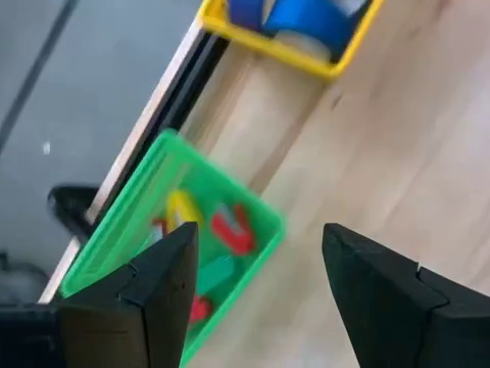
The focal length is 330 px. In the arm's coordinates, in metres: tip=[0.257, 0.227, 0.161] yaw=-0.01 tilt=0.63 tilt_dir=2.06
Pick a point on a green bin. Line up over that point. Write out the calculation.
Green bin: at (124, 230)
Spot straight below the gripper: (312, 248)
Offset right in the image: about -0.143 m
Offset up in the image: about 0.016 m
Image right, in the arm's axes = (cos(yaw), sin(yaw)) = (cos(-0.01), sin(-0.01)) = (1.000, -0.010)
Image up, in the arm's axes = (-sin(yaw), cos(yaw)) = (0.010, 1.000)
Move = offset right * image right + offset up * image up = -0.143 * (1.000, -0.010) + 0.016 * (0.010, 1.000) = (-0.143, 0.017) m
Target = tip + move = (0.257, 0.227) + (-0.143, 0.017) = (0.114, 0.244) m
Length of the move = sqrt((-0.143)^2 + 0.017^2) = 0.144 m
Lined up to begin with (within 0.02 m)? 0.144 >= 0.02, so no
